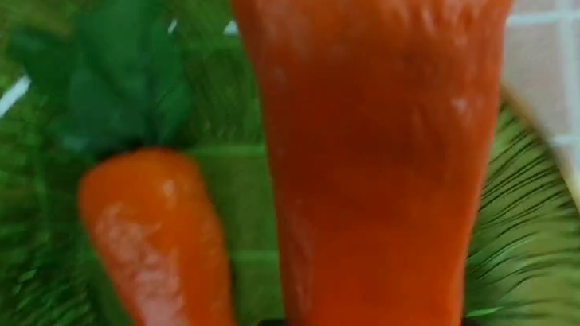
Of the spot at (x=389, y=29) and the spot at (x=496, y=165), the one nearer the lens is the spot at (x=389, y=29).
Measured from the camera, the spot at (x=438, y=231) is 9 cm away.
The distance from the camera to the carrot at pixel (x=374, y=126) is 8 cm.
